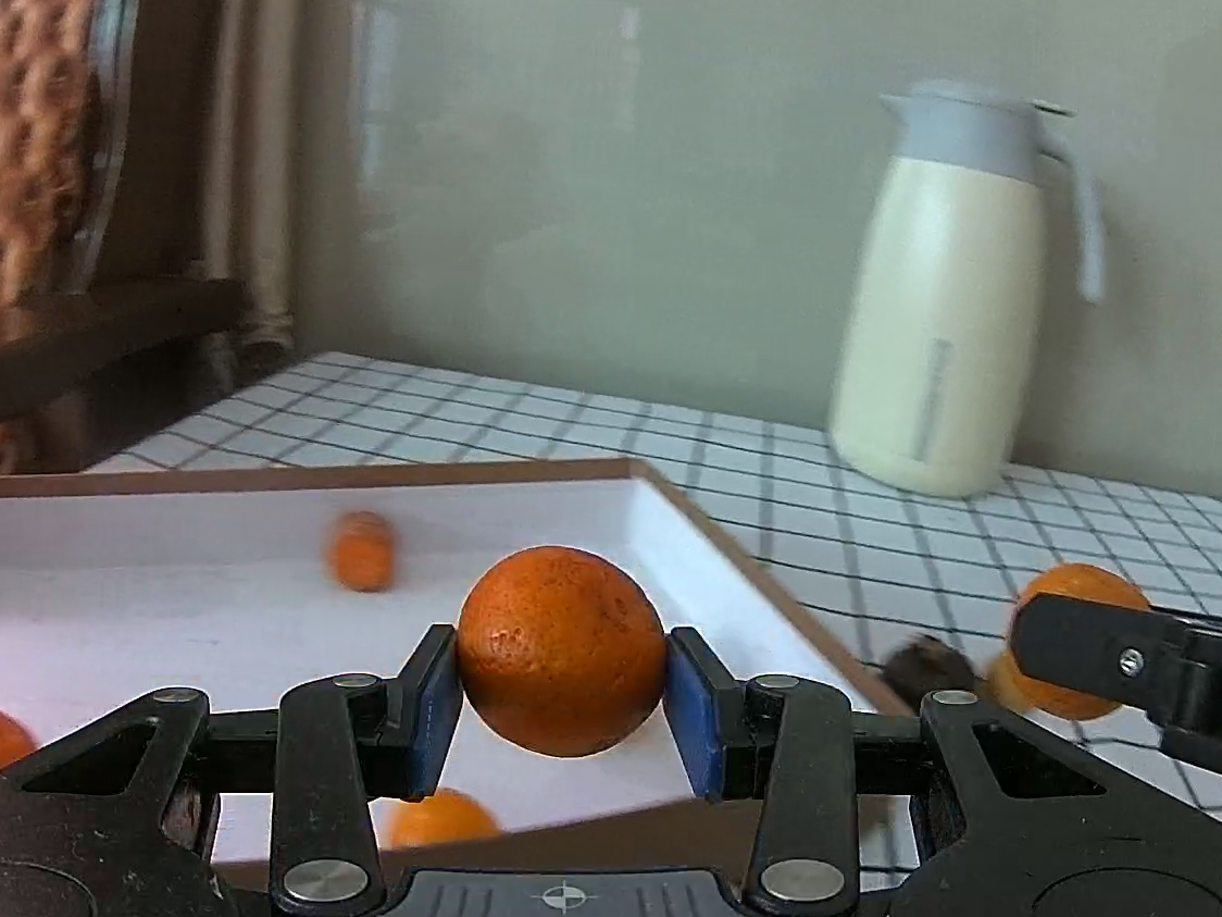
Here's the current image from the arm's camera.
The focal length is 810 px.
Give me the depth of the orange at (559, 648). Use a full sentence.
The camera sees the orange at (559, 648) at a depth of 128 mm.
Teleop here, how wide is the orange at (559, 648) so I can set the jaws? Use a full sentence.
The orange at (559, 648) measures 36 mm across.
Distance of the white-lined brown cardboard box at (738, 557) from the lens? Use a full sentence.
Seen from the camera, the white-lined brown cardboard box at (738, 557) lies at a depth of 312 mm.
